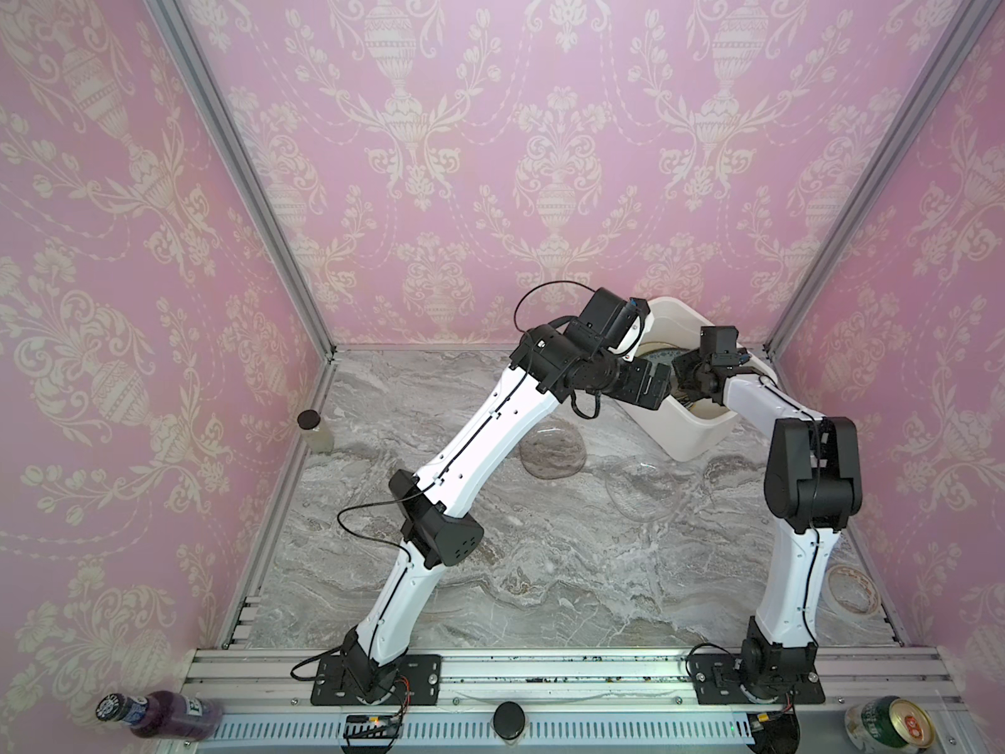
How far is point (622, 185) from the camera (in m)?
0.94
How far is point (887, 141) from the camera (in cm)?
85.0
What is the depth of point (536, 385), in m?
0.52
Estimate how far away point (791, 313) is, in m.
1.16
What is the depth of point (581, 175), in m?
0.92
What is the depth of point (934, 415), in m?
0.79
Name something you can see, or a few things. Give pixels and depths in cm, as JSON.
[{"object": "glass jar with black lid", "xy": [320, 438], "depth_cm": 98.0}]
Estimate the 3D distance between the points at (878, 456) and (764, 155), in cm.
62.3
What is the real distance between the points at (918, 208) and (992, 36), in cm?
24.4
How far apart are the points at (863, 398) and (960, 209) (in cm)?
37.8
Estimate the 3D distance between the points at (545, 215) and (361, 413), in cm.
61.7
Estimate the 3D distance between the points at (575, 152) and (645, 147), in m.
0.13
